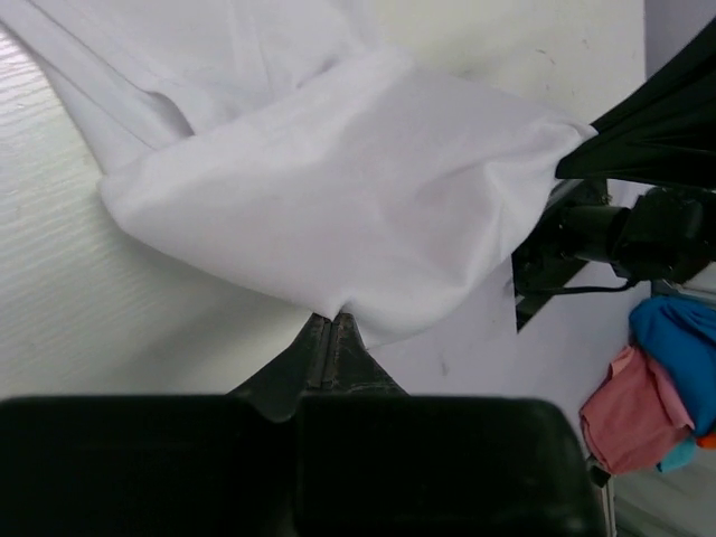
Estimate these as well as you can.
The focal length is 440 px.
[INFO] the white cloth at (336,179) z-depth: 274 millimetres
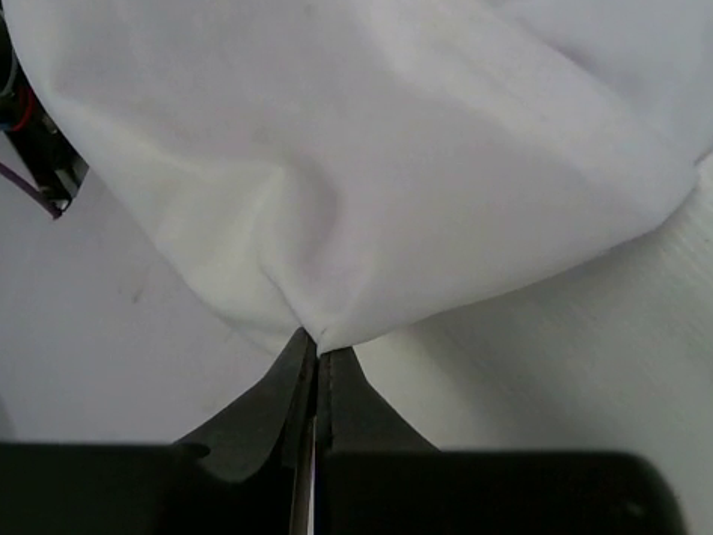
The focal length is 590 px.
[INFO] pixel (11,241) z-depth: 514 millimetres
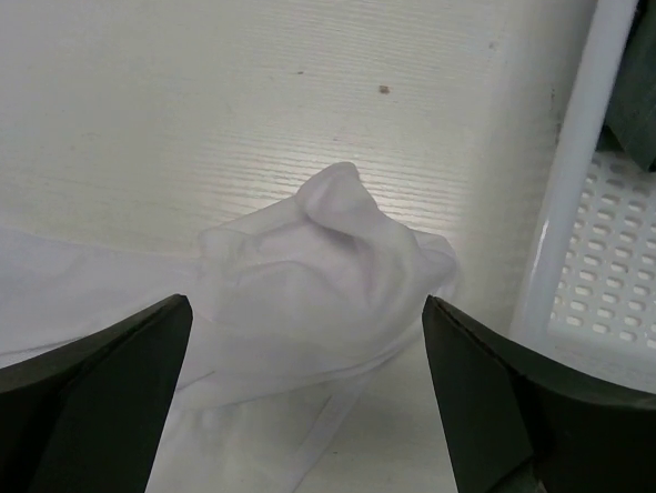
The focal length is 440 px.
[INFO] the white lattice basket at (574,185) z-depth: 167 millimetres
